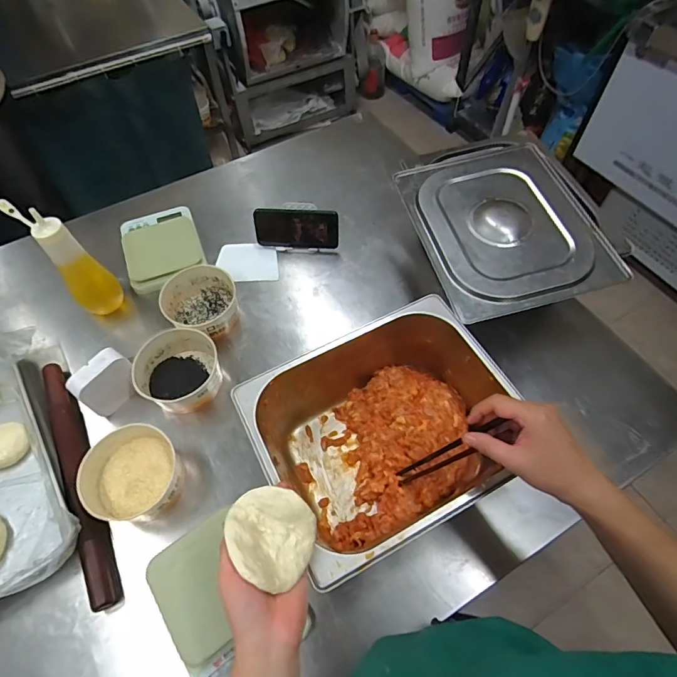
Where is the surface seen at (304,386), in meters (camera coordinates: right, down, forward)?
(-0.050, 0.071, 0.636)

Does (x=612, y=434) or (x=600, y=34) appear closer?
(x=612, y=434)

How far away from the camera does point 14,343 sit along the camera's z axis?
0.728m

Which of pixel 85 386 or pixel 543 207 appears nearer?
pixel 85 386

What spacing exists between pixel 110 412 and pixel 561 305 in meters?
0.797

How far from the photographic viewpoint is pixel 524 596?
130.0 cm

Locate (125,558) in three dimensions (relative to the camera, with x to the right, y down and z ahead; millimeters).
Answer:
(-304, 314, 617)

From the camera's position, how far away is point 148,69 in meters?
1.611

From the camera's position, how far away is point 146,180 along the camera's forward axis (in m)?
1.755

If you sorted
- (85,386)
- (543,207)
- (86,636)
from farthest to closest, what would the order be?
(543,207)
(85,386)
(86,636)

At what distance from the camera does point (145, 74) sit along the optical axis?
160.9 cm

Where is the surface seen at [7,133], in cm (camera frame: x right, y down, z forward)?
(-109.7, -67.8, 143.0)

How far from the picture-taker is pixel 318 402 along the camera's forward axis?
0.690 m

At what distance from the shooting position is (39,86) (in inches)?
57.25

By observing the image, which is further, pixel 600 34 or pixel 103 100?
pixel 600 34

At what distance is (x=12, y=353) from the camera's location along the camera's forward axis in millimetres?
723

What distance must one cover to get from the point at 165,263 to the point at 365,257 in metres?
0.408

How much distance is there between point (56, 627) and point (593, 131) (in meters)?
2.545

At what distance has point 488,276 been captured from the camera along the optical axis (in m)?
0.646

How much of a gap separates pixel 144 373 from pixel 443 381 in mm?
492

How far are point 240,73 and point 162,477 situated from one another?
2.337 m

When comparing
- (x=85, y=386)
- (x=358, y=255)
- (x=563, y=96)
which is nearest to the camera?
(x=85, y=386)

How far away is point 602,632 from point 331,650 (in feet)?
3.683
